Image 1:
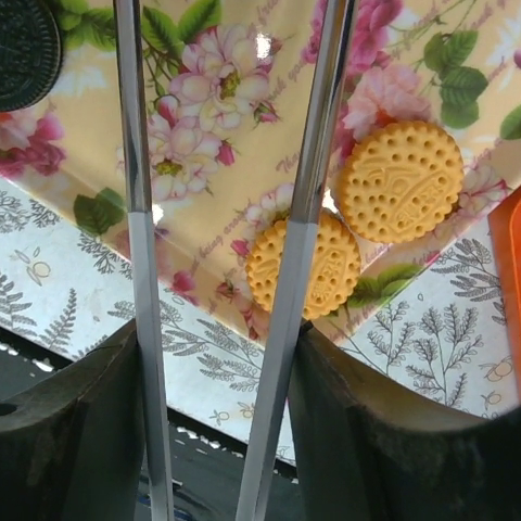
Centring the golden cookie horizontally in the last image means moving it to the left.
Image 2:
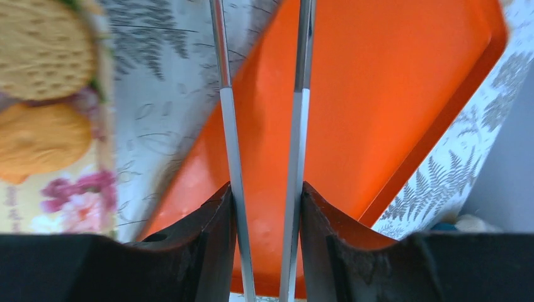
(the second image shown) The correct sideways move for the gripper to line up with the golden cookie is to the left.
